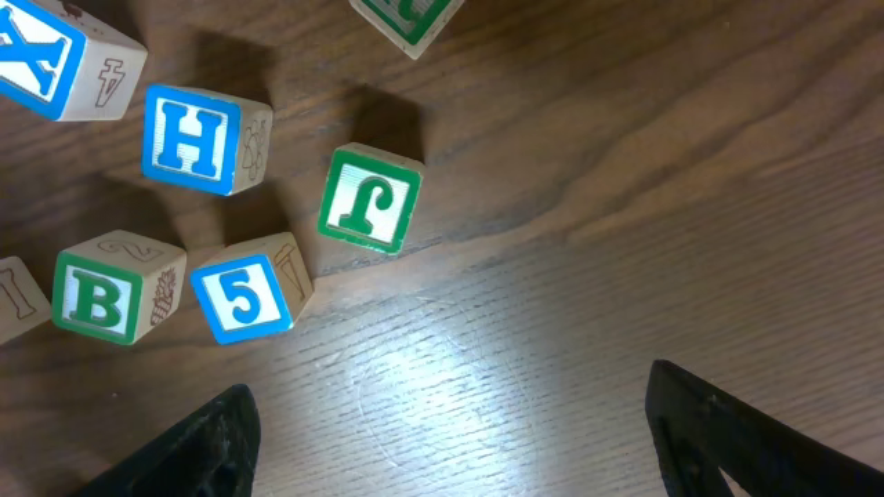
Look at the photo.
Is the gap between the fingertips and the blue-topped block @ <207, 126> smaller than 6 cm?
[A] No
[B] Yes
A

